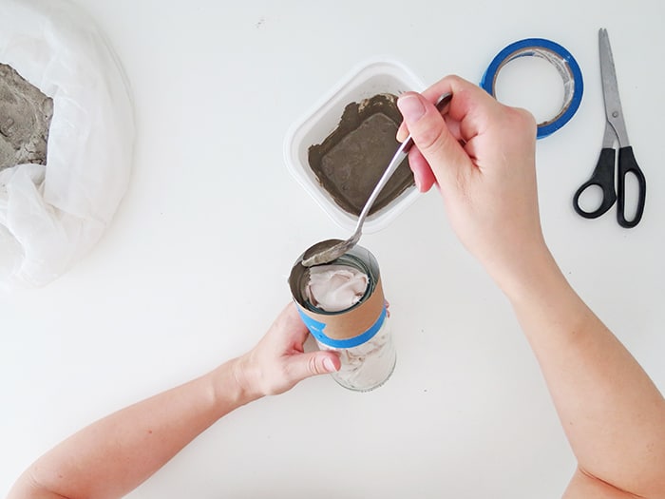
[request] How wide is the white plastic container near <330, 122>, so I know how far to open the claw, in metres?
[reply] 0.130 m.
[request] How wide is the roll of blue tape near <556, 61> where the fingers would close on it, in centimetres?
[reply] 9.3 cm.
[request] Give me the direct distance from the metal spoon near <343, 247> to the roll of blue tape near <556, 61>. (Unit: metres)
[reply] 0.314 m.
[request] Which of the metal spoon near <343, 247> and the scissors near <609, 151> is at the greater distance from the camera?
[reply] The scissors.
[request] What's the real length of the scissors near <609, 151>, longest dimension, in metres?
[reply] 0.198 m.
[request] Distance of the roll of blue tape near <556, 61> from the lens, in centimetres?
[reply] 92.8 cm.
